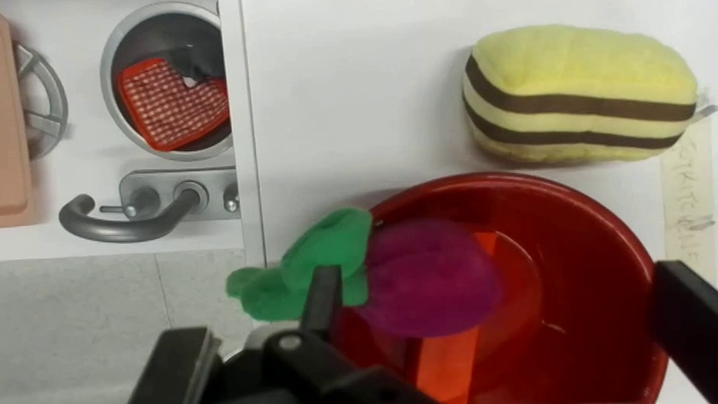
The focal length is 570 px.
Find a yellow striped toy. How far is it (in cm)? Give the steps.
Location: (579, 91)
Edge pixels: (462, 94), (697, 94)
Size in the image = 697 - 462 = 235 px
Real size ~ 8.6 cm
Distance from the camera = focal length * real size / size in the image = 570 * 8.6 / 235 = 20.9 cm
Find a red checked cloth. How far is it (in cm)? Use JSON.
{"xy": [169, 105], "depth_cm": 61.0}
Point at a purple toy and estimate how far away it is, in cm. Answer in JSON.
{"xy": [436, 280], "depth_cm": 20.5}
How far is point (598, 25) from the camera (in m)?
0.244
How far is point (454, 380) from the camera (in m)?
0.267
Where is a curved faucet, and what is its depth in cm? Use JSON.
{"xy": [119, 231], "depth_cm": 48.0}
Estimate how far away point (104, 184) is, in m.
0.620
